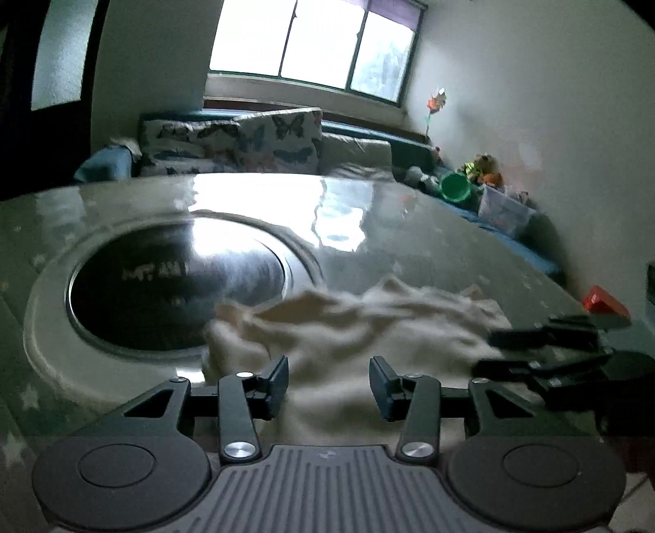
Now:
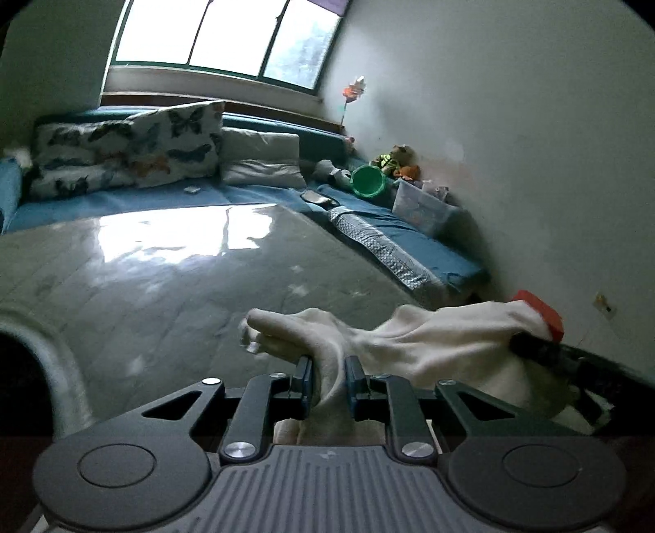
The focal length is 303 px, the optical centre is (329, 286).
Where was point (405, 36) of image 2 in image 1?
[477, 50]
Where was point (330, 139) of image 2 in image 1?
[417, 148]
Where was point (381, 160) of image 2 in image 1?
[466, 168]
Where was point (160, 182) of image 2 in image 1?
hidden
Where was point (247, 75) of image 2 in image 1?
[334, 87]
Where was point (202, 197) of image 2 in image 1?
hidden
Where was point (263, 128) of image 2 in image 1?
[358, 136]
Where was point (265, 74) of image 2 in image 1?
[352, 87]
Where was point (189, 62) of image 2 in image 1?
[280, 74]
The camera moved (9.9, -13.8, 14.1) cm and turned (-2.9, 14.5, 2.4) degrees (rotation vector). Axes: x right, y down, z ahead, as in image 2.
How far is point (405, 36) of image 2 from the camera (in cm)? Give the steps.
Same point in image 1: (477, 50)
Lens distortion: too large to triangulate
Depth by eye ≈ 169.8 cm
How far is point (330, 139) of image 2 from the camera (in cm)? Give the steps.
Same point in image 1: (417, 148)
Lens distortion: too large to triangulate
Depth by eye ≈ 211.0 cm
